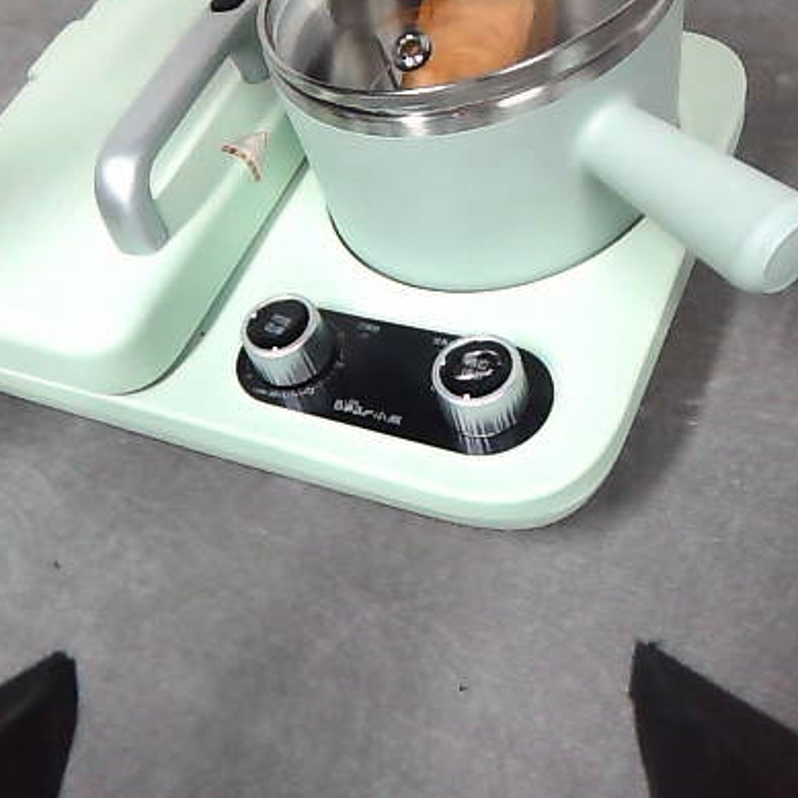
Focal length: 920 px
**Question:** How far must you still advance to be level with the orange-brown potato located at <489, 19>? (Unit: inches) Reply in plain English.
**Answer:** Projected onto the approach axis, the distance from the fingertips to the orange-brown potato located at <489, 19> comes to 10.5 in.

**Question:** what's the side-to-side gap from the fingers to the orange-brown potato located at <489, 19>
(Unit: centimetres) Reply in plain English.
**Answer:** The left-right offset of the orange-brown potato located at <489, 19> with respect to the end effector is 4.9 cm to the right.

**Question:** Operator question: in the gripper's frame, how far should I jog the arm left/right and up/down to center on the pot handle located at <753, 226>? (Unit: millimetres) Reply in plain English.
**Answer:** In the tool frame, pointing the fingers straight at the pot handle located at <753, 226> calls for a shift of 118 mm to the right and 37 mm up.

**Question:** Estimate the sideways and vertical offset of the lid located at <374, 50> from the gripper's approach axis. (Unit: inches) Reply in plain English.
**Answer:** Aligning the claw with the lid located at <374, 50> in the gripper frame takes 0.3 in to the right and 3.5 in up.

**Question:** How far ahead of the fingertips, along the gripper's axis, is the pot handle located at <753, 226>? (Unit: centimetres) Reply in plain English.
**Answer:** The forward distance from the fingertips along the tool axis to the pot handle located at <753, 226> is 17.7 cm.

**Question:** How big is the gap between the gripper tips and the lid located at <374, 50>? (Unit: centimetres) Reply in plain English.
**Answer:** The straight-line distance between the gripper tips and the lid located at <374, 50> is 29.7 cm.

